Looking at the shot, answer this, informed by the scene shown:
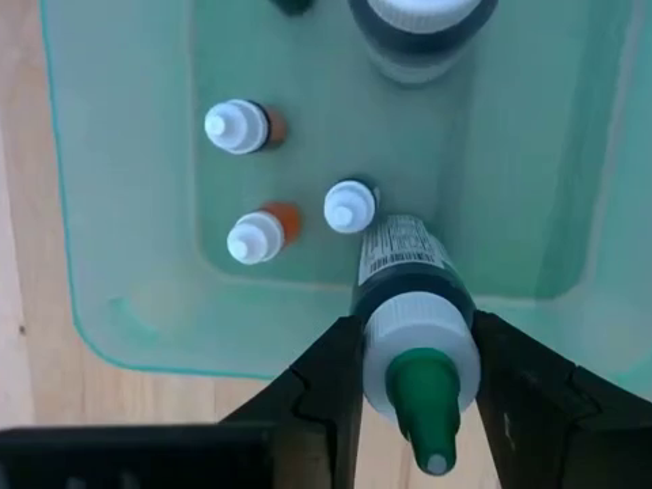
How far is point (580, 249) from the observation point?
0.177 m

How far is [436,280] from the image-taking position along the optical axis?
0.109 m

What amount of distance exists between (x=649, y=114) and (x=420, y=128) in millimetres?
90

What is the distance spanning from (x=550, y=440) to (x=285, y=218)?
13.6cm

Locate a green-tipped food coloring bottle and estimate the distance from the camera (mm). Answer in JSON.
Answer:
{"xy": [409, 319], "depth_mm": 92}

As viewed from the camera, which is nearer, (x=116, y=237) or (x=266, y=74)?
(x=266, y=74)

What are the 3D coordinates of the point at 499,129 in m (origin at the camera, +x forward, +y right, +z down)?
(0.173, 0.071, -0.047)

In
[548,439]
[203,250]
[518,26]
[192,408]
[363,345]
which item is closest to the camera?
[548,439]

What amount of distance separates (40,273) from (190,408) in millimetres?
96

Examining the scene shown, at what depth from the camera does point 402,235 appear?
0.148 metres

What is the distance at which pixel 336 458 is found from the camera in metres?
0.067

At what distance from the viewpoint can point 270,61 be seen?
0.180m

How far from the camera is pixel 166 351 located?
22.3cm

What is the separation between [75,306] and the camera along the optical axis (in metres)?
0.224

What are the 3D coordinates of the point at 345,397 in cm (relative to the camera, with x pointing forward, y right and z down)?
(7.2, 0.3, 2.5)

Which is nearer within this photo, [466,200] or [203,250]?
[466,200]

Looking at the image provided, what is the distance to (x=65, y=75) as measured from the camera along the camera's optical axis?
19.5cm

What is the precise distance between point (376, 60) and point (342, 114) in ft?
0.088
